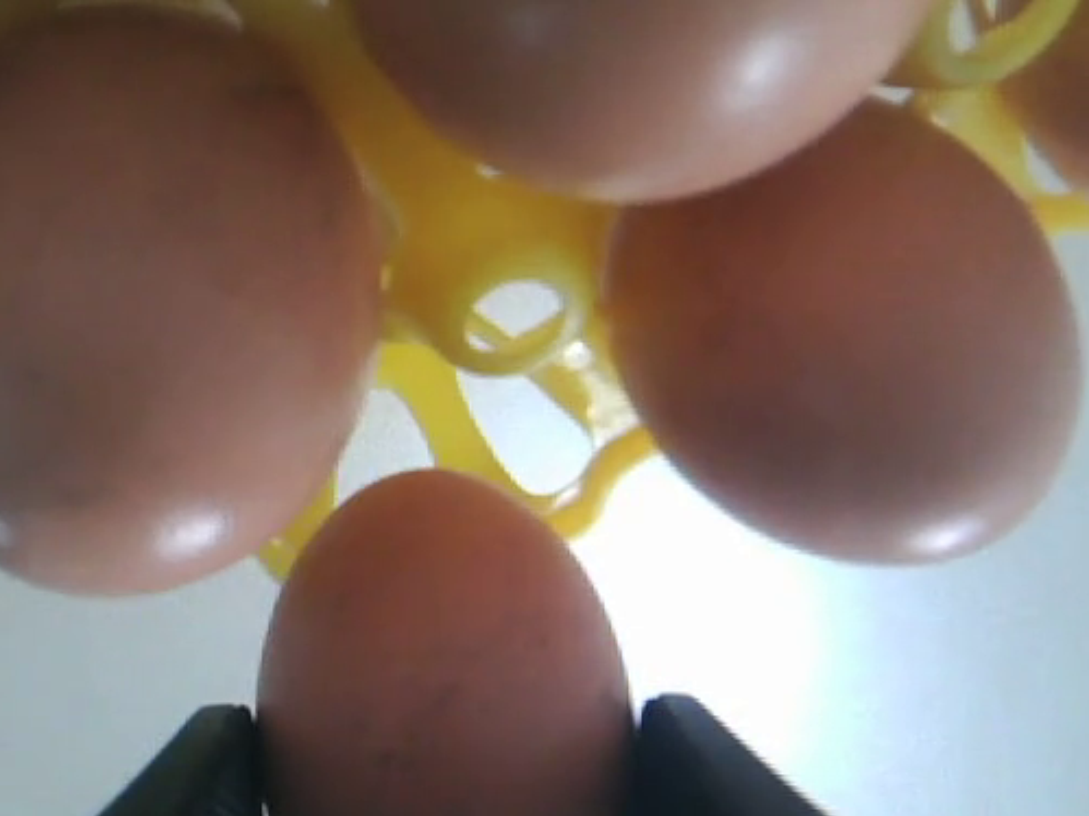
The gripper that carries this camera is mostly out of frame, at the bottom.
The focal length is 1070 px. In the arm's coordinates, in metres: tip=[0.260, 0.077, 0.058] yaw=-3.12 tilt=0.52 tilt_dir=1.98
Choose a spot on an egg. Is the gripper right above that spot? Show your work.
Egg: at (448, 786)
Where the gripper would land: (445, 783)
Error right in the picture ~ -0.003 m
Error up in the picture ~ 0.019 m
Picture right, in the arm's axes = (cos(yaw), sin(yaw)) = (cos(-3.12), sin(-3.12)) = (-1.000, -0.022)
Picture up, in the arm's axes = (-sin(yaw), cos(yaw)) = (0.022, -1.000)
Move = error right * picture right + error up * picture up = -0.003 * (-1.000, -0.022) + 0.019 * (0.022, -1.000) = (0.003, -0.019) m
Target = tip + move = (0.260, 0.077) + (0.003, -0.019) = (0.263, 0.058) m
Distance to move = sqrt(0.003**2 + (-0.019)**2) = 0.019 m
Lined up (within 0.02 m)? 0.019 < 0.02, so yes
